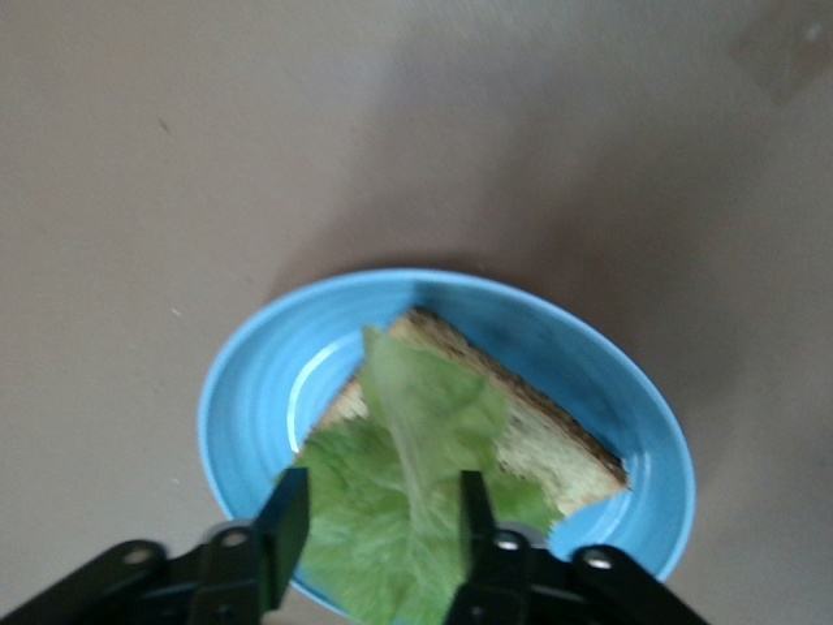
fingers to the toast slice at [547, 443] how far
about 0.067 meters
